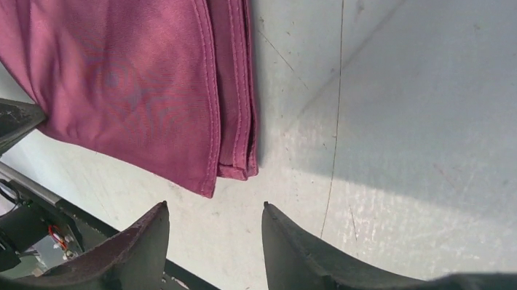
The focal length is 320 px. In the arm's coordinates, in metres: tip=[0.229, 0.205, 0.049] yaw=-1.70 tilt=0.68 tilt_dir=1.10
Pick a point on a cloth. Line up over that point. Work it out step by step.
Cloth: pixel (130, 67)
Where the gripper would land: (254, 172)
Gap right in the image ≈ -0.091 m
Gap up in the image ≈ 0.037 m
Image right, in the arm's axes = (cos(yaw), sin(yaw)) = (cos(-1.70), sin(-1.70)) = (-0.129, -0.992)
Image up, in the arm's axes = (-sin(yaw), cos(yaw)) = (0.992, -0.129)
Move = gap right × image right + gap up × image up = -0.091 × (-0.129, -0.992) + 0.037 × (0.992, -0.129) = (0.048, 0.085) m
Goal = tip + move = (0.229, 0.205) + (0.048, 0.085) = (0.277, 0.290) m
Length of the move = √(0.048² + 0.085²) = 0.098 m
Lined up to begin with (within 0.02 m)? 0.098 ≥ 0.02, so no
